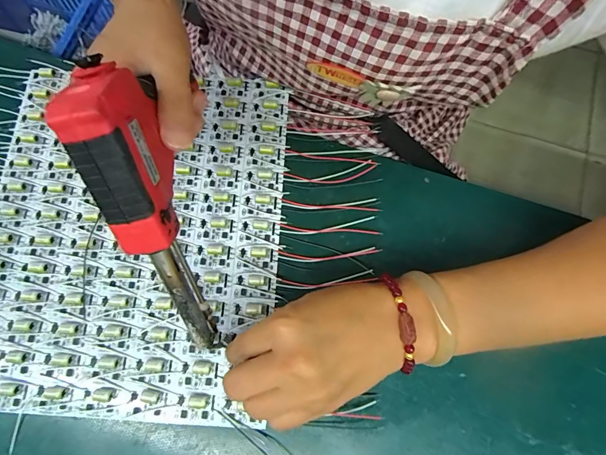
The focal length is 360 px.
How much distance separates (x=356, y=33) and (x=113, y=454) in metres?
0.32

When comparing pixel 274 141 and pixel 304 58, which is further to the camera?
pixel 274 141

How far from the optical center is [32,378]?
0.856 ft

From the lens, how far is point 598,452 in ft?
0.86

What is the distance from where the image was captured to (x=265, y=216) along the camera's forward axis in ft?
0.99

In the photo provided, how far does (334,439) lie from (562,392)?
0.17m

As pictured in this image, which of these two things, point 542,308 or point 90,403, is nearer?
point 542,308

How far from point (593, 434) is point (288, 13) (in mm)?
354

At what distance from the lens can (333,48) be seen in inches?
8.65

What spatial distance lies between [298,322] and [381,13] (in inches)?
6.70

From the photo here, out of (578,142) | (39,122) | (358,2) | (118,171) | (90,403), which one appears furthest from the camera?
(578,142)

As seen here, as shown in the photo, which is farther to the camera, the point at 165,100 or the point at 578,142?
the point at 578,142

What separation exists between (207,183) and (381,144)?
205 millimetres

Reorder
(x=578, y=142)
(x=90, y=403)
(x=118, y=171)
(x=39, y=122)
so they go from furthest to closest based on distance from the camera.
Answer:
(x=578, y=142) > (x=39, y=122) > (x=90, y=403) > (x=118, y=171)

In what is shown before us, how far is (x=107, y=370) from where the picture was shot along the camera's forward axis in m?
0.26

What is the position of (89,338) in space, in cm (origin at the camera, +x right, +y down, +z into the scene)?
(-16.4, 8.5, 27.0)

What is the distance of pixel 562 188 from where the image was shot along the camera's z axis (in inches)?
43.26

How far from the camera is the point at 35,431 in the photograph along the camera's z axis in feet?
0.84

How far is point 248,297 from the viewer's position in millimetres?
283

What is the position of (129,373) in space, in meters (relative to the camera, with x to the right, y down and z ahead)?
(-0.131, 0.110, 0.265)

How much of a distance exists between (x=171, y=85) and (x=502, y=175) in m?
1.10

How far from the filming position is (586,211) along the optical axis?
1.09 meters

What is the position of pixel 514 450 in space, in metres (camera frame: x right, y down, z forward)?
(0.151, 0.160, 0.263)
